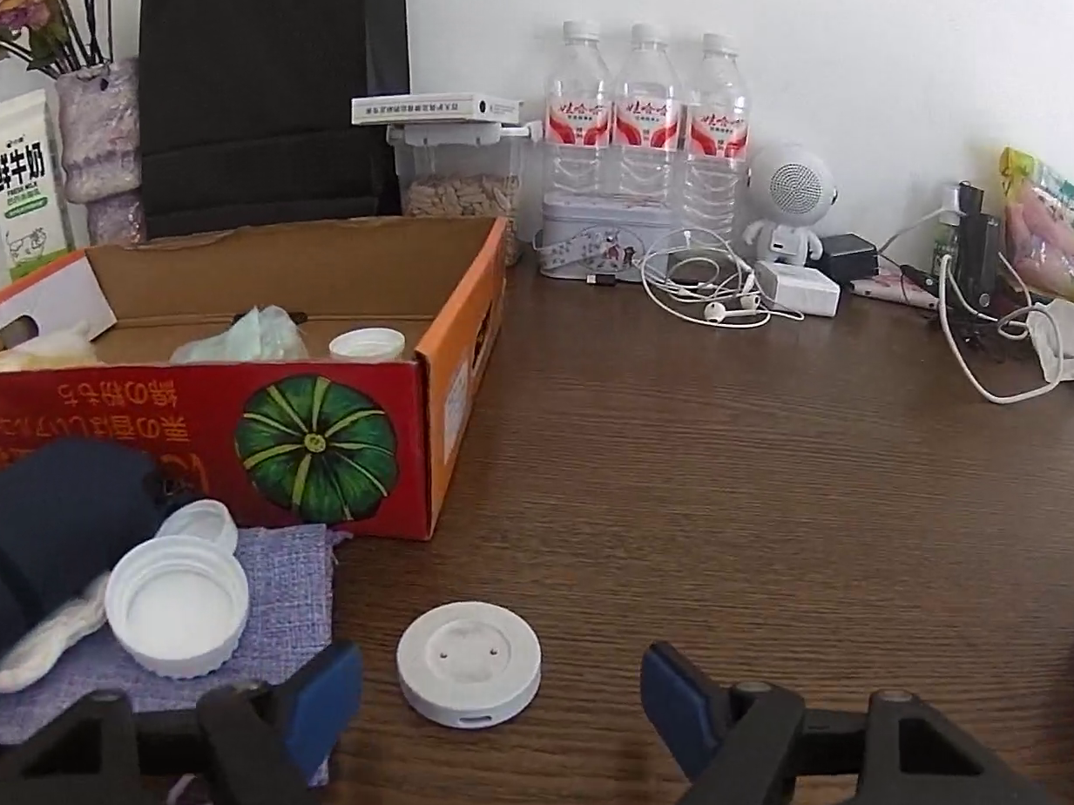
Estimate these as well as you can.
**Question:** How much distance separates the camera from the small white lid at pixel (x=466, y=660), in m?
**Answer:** about 0.177 metres

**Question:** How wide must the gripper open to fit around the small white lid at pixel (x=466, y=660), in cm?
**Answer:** about 3.9 centimetres

